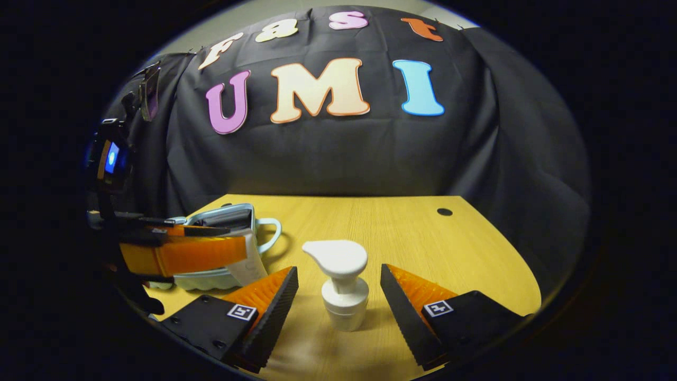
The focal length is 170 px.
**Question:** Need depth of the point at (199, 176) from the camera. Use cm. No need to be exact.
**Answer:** 74

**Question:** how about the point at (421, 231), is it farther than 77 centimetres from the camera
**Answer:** nope

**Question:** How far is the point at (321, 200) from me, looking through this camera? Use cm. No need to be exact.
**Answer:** 66

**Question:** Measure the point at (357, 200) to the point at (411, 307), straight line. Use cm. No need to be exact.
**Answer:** 57

